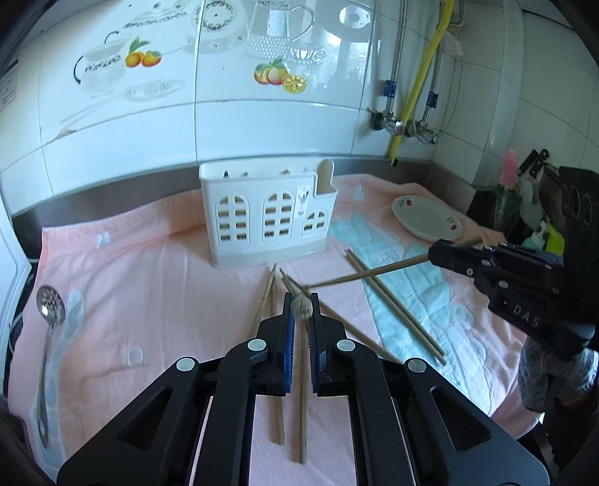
The white utensil holder at pixel column 268, row 221 vs the point at column 314, row 120, which is nearer the lens? Use a full sentence.
Looking at the white utensil holder at pixel column 268, row 221 and the point at column 314, row 120, the camera sits closer to the white utensil holder at pixel column 268, row 221.
Camera-wise, the point at column 113, row 216 or the point at column 256, row 178, which is closer? Use a full sentence.
Between the point at column 256, row 178 and the point at column 113, row 216, the nearer to the camera turns out to be the point at column 256, row 178.
Nearer to camera: the pink towel at pixel column 157, row 299, or the point at column 387, row 151? Use a full sentence.
Between the point at column 387, row 151 and the pink towel at pixel column 157, row 299, the nearer to the camera turns out to be the pink towel at pixel column 157, row 299.
What's the distance to the point at column 270, row 177 from the camera position? Use a full sentence.
The point at column 270, row 177 sits 27 centimetres from the camera.
Tell me how far it is between the white utensil holder at pixel column 268, row 221 and the pink towel at pixel column 157, row 299. Use a full sentence.
The vector from the white utensil holder at pixel column 268, row 221 to the pink towel at pixel column 157, row 299 has a length of 19 centimetres.
